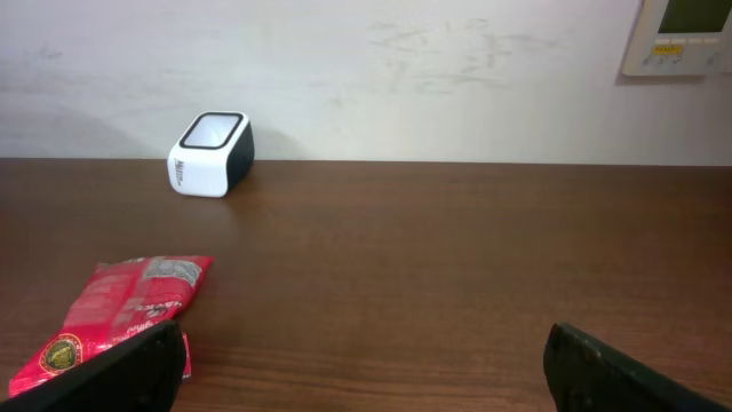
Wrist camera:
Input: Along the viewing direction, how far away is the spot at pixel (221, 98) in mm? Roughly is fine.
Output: 594 mm
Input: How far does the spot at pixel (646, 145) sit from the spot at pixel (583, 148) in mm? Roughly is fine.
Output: 95 mm
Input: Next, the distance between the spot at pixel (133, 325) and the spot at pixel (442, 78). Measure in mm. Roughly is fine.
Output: 489 mm
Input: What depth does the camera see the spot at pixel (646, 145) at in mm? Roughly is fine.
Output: 580 mm
